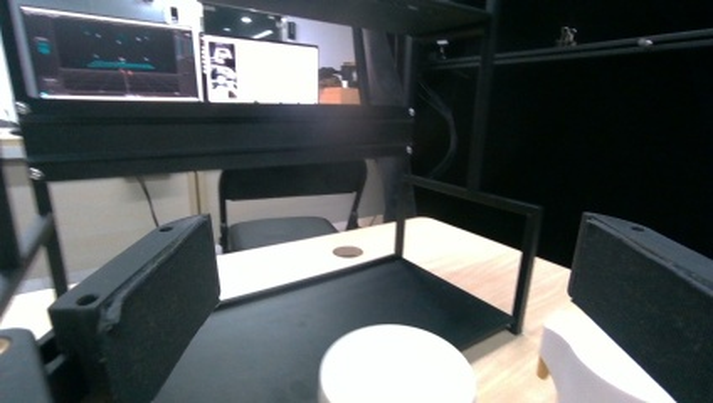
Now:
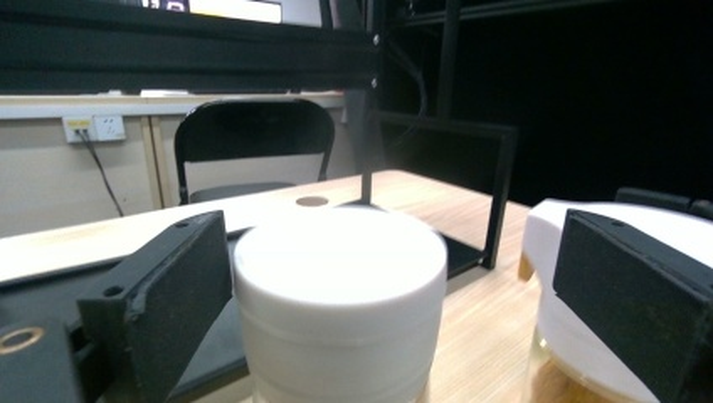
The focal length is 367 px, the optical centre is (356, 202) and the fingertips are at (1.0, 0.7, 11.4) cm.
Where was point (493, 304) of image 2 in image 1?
[520, 373]
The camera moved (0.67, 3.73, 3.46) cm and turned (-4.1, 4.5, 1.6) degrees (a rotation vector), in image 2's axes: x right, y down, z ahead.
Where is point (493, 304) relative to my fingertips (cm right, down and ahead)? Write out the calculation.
Same point in image 1: (520, 373)
Lens distortion: small
With the camera's turn undone = (520, 373) rotated by (4.1, -4.5, -1.6) degrees = (486, 333)
Disparity in y = 333 - 304 = 29 px
Pixels from centre = 333 - 202 = 131 px
Depth = (focal length * move down - pixels from centre * move ahead) / disparity = (367 * 3.73 - 131 * 3.46) / 29 = (1368.91 - 453.26) / 29 = 915.65 / 29 = 31.6 cm
Right of the camera ~ 11.9 cm
Down from the camera ~ 8.9 cm
Offset = (right, down, depth) - fingertips = (11.9, 8.9, 31.6) - (1.0, 0.7, 11.4) = (10.9, 8.2, 20.2) cm
Between the fingers? no
